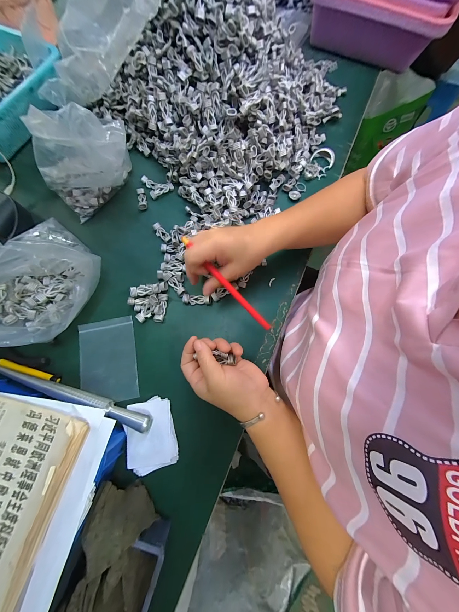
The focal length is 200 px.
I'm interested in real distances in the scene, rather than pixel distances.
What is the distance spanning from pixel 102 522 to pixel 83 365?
0.601 ft

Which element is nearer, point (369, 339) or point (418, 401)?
point (418, 401)

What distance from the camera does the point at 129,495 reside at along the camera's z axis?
242 mm

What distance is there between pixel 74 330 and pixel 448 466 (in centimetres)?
41.1

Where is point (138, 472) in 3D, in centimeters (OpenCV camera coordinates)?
(-11.7, 21.2, 26.1)

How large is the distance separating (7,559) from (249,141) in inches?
22.08

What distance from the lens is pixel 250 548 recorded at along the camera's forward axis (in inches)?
19.45

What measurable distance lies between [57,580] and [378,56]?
0.961m

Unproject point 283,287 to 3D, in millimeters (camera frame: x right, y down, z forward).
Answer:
(92, -32, 346)

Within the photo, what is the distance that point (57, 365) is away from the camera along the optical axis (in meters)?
0.301

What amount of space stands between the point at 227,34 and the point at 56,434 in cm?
56.0

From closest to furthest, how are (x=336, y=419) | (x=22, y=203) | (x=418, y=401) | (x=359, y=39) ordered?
(x=418, y=401) < (x=336, y=419) < (x=22, y=203) < (x=359, y=39)

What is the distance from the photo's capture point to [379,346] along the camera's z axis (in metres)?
0.172

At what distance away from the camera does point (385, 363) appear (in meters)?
0.160

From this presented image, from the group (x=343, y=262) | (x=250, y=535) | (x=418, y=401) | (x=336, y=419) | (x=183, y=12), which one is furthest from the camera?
(x=250, y=535)

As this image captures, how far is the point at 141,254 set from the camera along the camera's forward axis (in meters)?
0.353

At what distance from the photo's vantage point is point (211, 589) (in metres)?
0.413

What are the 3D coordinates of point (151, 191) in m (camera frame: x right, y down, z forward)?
(-0.146, -0.215, 0.384)

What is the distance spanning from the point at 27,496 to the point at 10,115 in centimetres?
60.0

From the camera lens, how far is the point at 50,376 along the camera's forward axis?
29.2cm

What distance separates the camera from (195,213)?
1.213 feet

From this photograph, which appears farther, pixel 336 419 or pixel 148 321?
pixel 148 321

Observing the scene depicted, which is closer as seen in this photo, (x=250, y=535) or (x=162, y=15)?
(x=162, y=15)
